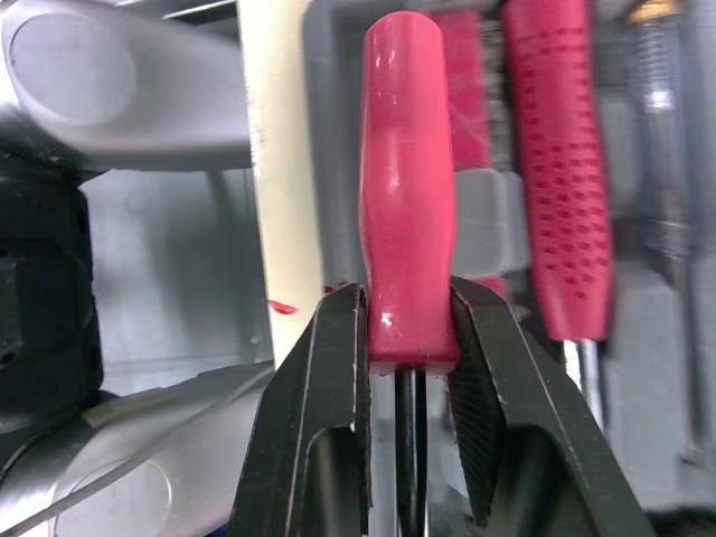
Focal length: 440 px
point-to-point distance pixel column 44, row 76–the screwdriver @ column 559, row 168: 24.7 cm.
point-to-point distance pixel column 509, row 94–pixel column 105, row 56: 21.2 cm.
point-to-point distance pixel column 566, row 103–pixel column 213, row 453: 27.2 cm.
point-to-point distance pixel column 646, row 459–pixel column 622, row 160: 8.3 cm.
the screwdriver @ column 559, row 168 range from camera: 11.9 cm.
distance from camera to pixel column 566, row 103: 11.6 cm.
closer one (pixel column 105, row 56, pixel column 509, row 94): Pixel column 509, row 94.
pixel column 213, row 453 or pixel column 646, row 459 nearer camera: Pixel column 646, row 459.
